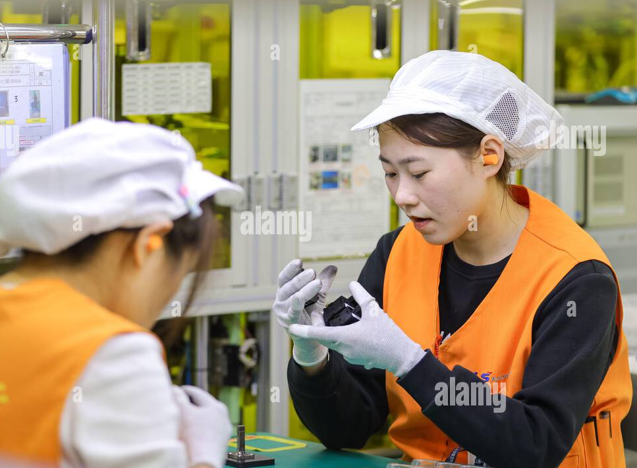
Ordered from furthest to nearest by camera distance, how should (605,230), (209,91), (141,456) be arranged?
(605,230) > (209,91) > (141,456)

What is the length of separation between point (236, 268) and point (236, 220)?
0.14 meters

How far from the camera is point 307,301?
179 cm

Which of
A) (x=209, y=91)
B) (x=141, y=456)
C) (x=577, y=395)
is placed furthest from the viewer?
(x=209, y=91)

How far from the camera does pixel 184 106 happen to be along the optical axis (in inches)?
118

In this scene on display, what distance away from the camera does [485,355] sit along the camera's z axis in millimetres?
1796

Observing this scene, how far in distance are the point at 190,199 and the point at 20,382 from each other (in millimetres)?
262

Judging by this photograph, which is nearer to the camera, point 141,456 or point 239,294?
point 141,456

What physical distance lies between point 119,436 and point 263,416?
2340mm

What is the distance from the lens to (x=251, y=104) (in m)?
3.10

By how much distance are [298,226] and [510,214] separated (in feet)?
4.57

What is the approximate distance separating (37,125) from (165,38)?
0.88m

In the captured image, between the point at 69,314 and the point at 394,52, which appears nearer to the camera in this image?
the point at 69,314

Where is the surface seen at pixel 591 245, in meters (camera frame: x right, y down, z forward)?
(0.47, 0.02, 1.82)

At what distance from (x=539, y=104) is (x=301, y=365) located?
2.05ft

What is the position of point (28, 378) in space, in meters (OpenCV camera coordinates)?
(-0.28, 0.14, 1.00)

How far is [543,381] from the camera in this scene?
5.48 ft

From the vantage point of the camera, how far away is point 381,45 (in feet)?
10.9

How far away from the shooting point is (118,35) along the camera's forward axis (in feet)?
9.56

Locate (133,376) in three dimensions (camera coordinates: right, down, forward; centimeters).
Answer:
(-18, 14, 99)

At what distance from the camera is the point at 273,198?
3168 mm

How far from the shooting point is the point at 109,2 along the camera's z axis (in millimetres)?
2275

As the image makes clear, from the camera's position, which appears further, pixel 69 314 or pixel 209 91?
pixel 209 91
